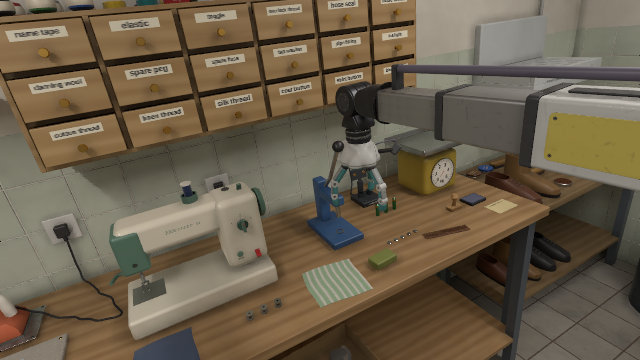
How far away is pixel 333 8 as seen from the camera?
3.513ft

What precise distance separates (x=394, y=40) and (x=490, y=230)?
2.377 feet

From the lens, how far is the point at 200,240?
1322 mm

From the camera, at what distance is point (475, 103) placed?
50.1cm

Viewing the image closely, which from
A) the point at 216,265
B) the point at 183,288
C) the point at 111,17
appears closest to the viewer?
the point at 111,17

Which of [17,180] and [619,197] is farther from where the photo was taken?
[619,197]

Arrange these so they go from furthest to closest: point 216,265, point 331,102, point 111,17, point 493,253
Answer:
point 493,253 → point 331,102 → point 216,265 → point 111,17

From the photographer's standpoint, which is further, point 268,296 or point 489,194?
point 489,194

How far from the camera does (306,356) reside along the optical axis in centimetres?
150.8

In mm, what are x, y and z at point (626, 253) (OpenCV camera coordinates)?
(1865, 447, 2114)

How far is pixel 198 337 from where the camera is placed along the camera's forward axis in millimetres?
881

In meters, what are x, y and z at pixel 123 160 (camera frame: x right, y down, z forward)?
(-0.631, -0.063, 1.117)

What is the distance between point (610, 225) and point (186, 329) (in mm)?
2481

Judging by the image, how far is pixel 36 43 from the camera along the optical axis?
774 millimetres

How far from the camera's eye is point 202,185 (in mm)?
1263

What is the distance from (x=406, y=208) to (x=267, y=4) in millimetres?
863

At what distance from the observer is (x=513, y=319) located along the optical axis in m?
1.469

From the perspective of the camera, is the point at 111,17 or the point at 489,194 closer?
the point at 111,17

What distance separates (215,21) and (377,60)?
0.568 meters

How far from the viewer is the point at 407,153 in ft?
4.735

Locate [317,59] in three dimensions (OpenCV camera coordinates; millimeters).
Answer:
(-8, -380, 1097)

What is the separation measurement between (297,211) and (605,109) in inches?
45.60

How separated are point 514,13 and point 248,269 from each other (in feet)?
5.802
